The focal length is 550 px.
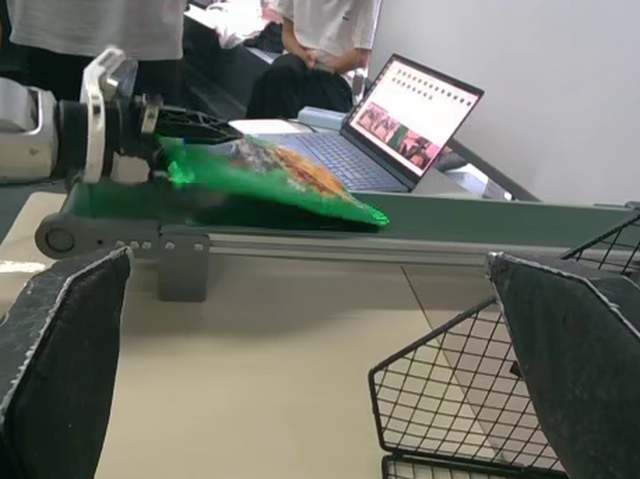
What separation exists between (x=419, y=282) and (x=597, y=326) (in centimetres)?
48.2

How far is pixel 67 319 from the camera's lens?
0.069 m

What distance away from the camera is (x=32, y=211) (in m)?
0.506

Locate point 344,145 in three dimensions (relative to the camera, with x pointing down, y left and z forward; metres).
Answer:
(-0.194, -0.050, 1.146)

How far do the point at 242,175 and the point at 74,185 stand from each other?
132mm

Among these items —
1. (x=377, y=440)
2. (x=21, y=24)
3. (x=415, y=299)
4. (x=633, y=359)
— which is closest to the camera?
(x=633, y=359)

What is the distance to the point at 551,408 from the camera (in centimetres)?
8.8

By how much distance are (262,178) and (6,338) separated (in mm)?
390

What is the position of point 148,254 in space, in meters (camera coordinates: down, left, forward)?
(0.013, 0.139, 0.441)

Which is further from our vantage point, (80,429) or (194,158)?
(194,158)

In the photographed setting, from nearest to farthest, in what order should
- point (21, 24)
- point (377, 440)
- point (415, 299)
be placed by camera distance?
point (377, 440)
point (415, 299)
point (21, 24)

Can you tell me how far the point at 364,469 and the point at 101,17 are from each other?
91.4cm

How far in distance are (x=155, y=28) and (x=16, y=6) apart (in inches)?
10.31

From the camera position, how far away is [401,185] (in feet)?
3.417

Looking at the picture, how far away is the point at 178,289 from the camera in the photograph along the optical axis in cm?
45.1

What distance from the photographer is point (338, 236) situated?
522 millimetres

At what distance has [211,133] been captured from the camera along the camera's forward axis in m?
0.430

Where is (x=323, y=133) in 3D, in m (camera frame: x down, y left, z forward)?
(-0.231, -0.007, 1.194)

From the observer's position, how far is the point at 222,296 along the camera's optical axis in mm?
471

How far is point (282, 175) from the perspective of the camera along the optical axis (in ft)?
1.539

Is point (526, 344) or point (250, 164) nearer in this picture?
point (526, 344)

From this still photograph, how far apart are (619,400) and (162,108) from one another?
1.216 feet

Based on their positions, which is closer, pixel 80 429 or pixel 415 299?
pixel 80 429
